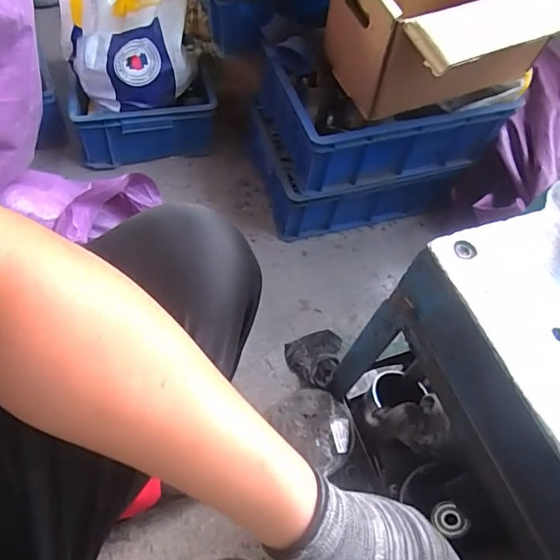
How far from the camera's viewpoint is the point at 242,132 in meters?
1.009

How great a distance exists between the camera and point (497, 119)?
827mm

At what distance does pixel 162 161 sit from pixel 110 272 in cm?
78.8

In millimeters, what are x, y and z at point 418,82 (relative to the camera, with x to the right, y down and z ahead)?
(212, -305, 718)

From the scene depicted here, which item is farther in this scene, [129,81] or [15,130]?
[129,81]

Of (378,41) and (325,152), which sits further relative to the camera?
(325,152)

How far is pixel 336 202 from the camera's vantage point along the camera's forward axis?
35.42 inches

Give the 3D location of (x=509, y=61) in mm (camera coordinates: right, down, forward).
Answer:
(371, -356, 764)

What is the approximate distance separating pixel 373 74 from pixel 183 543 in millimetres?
737

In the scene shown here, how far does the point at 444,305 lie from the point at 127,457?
310 millimetres

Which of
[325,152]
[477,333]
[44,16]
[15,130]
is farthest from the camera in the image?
[44,16]

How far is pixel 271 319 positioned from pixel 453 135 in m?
0.454

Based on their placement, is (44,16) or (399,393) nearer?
(399,393)

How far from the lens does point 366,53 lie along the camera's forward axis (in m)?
0.704

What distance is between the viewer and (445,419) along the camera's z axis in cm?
67.6

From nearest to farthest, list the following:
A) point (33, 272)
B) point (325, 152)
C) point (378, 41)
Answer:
point (33, 272) < point (378, 41) < point (325, 152)

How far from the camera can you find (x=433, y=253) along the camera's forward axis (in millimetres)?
459

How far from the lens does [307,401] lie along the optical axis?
2.487ft

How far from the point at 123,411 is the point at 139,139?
0.800 metres

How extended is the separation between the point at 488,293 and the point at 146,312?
12.12 inches

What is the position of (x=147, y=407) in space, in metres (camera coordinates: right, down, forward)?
(-0.077, 0.073, 0.283)

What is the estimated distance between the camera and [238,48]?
89.1 centimetres

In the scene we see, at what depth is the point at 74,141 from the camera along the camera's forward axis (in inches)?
40.54
